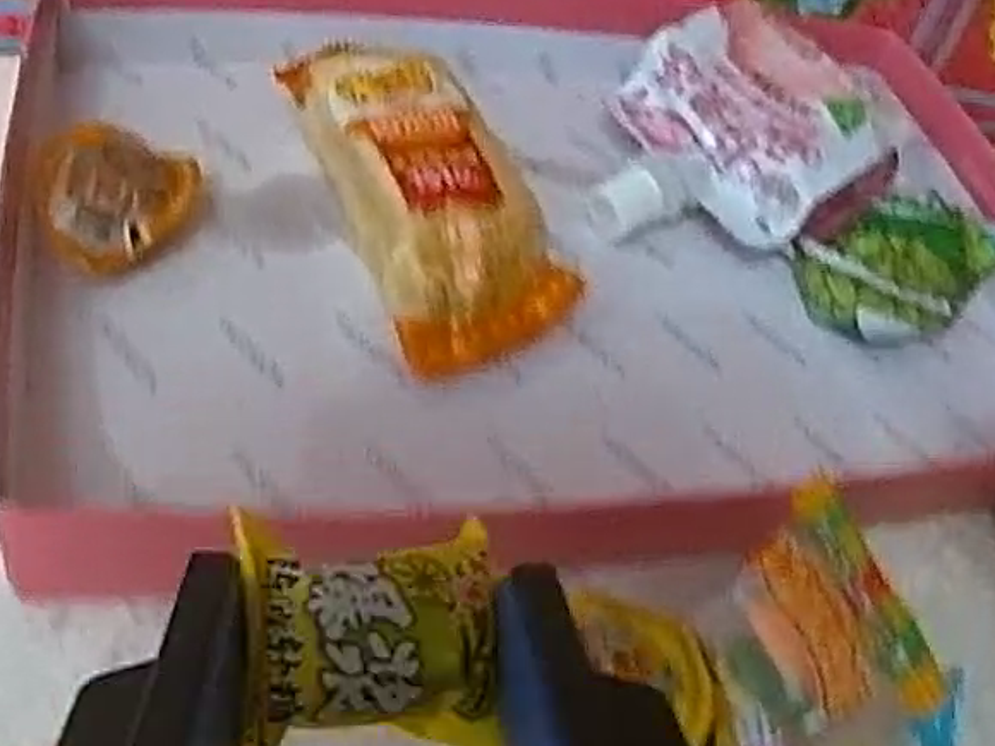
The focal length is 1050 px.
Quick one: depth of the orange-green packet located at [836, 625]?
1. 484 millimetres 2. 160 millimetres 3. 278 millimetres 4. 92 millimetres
2
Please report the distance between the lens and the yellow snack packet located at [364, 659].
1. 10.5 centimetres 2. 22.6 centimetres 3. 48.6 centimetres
1
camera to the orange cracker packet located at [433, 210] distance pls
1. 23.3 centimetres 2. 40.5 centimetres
1
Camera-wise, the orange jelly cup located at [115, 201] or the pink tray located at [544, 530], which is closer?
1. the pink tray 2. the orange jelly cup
1
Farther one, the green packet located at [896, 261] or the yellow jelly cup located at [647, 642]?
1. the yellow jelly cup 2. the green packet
2
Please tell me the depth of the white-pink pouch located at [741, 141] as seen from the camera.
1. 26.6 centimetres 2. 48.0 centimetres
1
